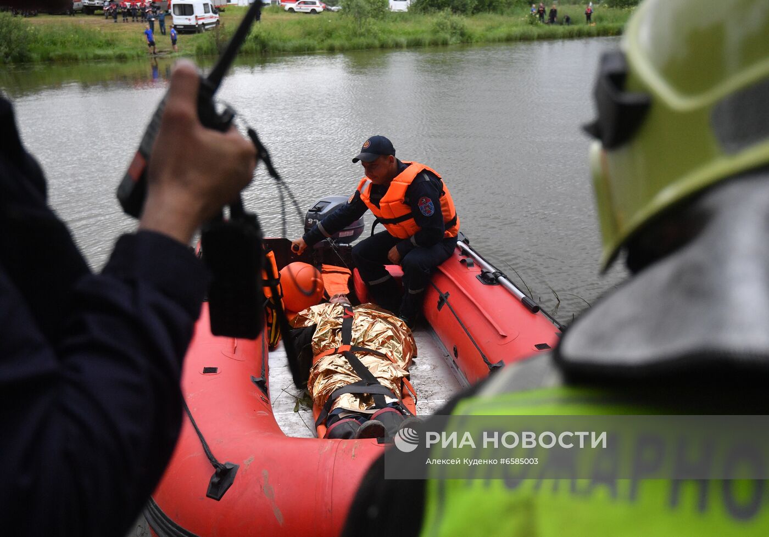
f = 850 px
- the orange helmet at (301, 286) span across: 0.7 ft
